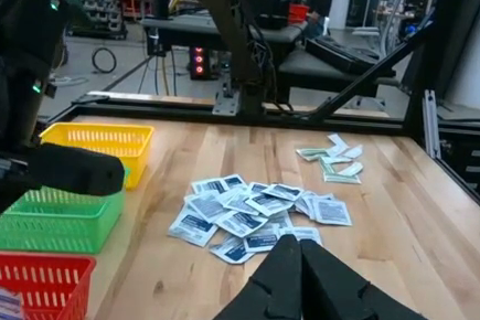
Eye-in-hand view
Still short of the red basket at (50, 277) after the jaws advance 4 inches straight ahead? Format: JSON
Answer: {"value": true}
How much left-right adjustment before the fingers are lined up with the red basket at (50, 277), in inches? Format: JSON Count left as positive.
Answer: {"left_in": 7.6}
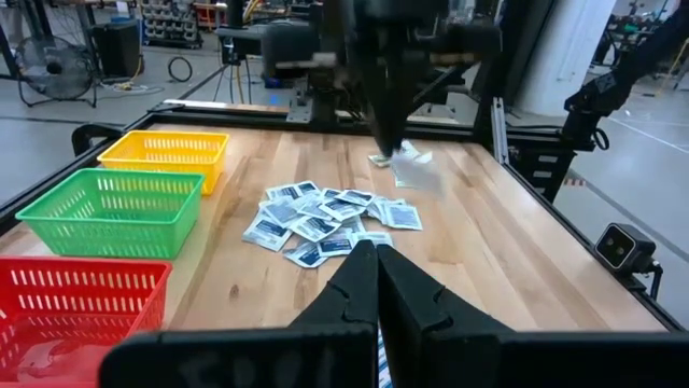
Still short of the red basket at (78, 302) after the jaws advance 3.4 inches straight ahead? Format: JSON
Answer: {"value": true}
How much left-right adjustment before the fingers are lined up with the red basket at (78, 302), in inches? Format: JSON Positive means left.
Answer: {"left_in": 9.6}
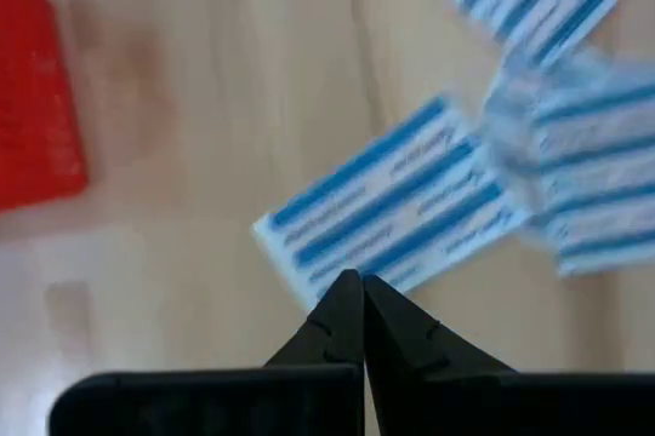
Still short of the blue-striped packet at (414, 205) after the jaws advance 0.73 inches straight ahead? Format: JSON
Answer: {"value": true}
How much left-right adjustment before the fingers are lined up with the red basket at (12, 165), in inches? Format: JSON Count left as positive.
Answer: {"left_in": 4.6}
